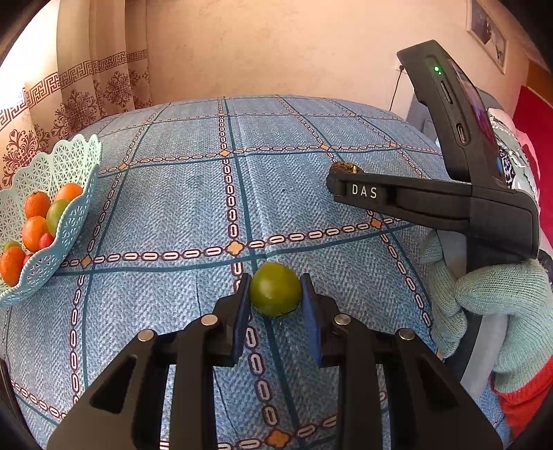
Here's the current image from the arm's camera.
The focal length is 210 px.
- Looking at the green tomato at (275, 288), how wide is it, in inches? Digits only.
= 1.1
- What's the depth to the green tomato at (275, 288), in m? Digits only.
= 0.104
